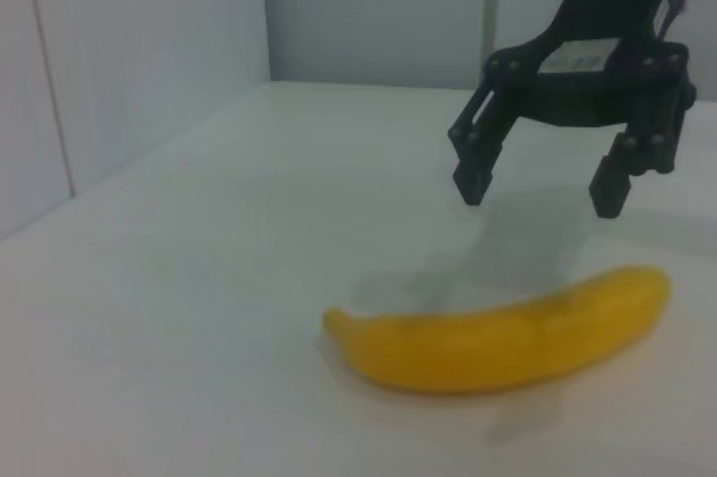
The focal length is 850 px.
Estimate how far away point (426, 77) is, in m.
0.875
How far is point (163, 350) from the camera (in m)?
0.451
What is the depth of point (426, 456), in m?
0.362
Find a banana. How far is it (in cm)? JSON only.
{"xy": [502, 339], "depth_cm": 39.3}
